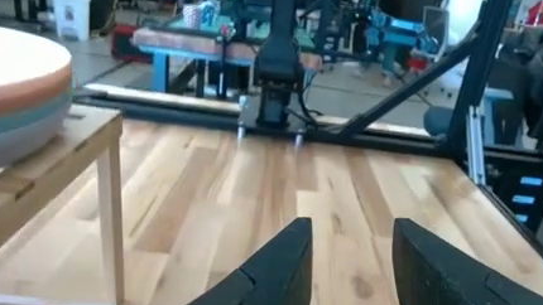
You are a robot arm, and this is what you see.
Point <317, 190> farther than point <187, 275> by? No need to be exact.
189 millimetres

Which of point <82, 284> and point <330, 156> is at the front, depth-wise?
Point <82, 284>

Is point <48, 134> located more distant from the camera compared to point <421, 49>? Write 1 for yes and 0 for no.
0

